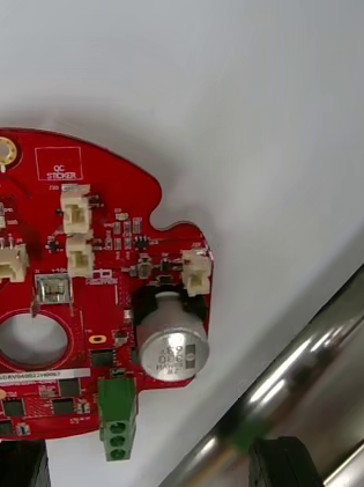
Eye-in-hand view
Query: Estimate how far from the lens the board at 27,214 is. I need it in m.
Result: about 0.097 metres
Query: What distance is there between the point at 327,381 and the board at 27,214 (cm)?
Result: about 8.9 centimetres
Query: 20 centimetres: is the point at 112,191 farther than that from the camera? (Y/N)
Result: N
